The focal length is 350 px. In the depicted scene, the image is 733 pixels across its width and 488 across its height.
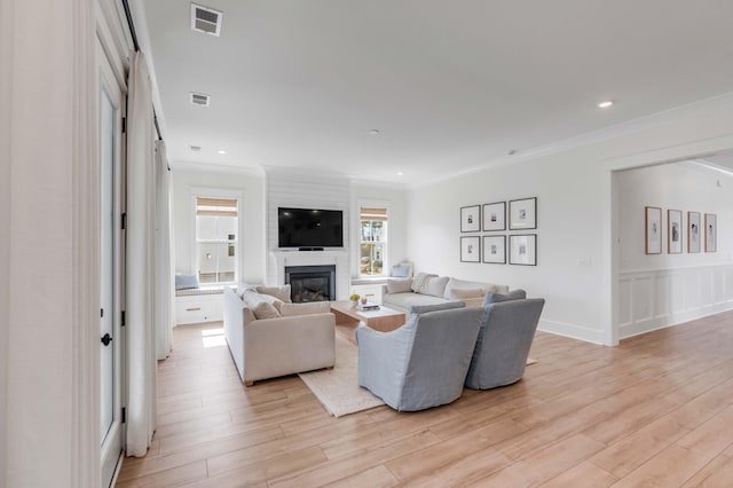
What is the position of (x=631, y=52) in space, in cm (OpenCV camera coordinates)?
(207, -149, 272)

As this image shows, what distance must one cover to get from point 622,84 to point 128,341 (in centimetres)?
454

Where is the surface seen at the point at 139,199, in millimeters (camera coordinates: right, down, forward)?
(-1448, -281, 2221)

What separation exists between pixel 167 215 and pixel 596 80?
186 inches

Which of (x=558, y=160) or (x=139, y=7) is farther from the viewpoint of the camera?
(x=558, y=160)

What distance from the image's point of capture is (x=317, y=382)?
11.0 ft

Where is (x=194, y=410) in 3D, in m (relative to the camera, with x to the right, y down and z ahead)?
(-1.42, 1.37, 2.87)

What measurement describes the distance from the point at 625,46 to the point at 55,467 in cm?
391

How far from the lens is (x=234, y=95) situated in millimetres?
3473

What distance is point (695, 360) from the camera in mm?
3961

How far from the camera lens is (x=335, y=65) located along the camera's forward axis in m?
2.92

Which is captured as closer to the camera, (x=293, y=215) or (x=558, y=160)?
(x=558, y=160)

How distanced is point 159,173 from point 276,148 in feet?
6.10

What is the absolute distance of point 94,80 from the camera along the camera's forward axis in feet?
3.92

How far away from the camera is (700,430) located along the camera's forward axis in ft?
8.30

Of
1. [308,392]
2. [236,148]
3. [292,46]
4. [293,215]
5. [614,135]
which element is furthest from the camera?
[293,215]

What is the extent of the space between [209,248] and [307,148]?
280cm

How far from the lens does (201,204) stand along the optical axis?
6438 millimetres

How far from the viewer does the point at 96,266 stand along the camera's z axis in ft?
3.97

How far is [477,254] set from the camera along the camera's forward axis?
6.50 m

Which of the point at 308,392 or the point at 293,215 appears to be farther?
the point at 293,215

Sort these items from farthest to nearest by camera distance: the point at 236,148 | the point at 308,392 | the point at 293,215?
the point at 293,215, the point at 236,148, the point at 308,392

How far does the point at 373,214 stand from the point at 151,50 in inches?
228
